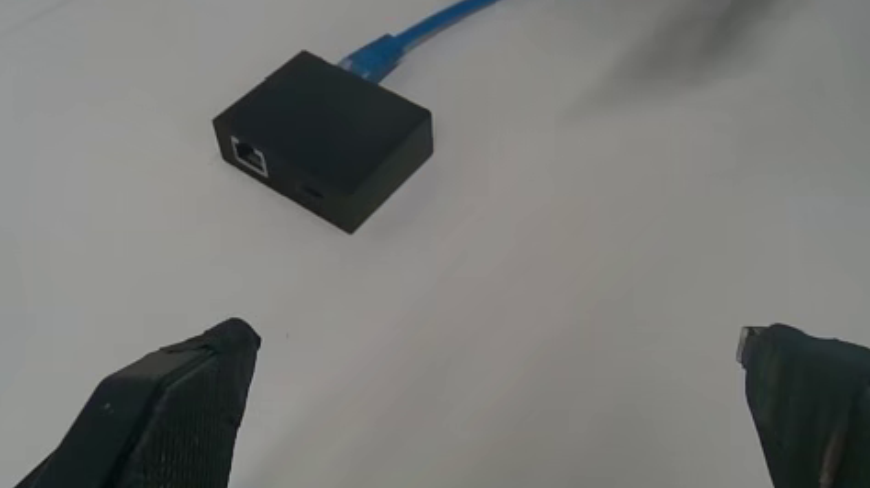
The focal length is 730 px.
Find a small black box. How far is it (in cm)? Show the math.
Location: (323, 136)
Opposite edges: (249, 92), (404, 180)
Apparent size = √((404 - 249)² + (180 - 92)²) = 178 px
Real size ≈ 5.9 cm
Depth = focal length × real size / apparent size = 730 × 5.9 / 178 = 24.2 cm
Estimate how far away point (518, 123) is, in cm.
25.1
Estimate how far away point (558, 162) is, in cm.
24.1
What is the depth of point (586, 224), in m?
0.226
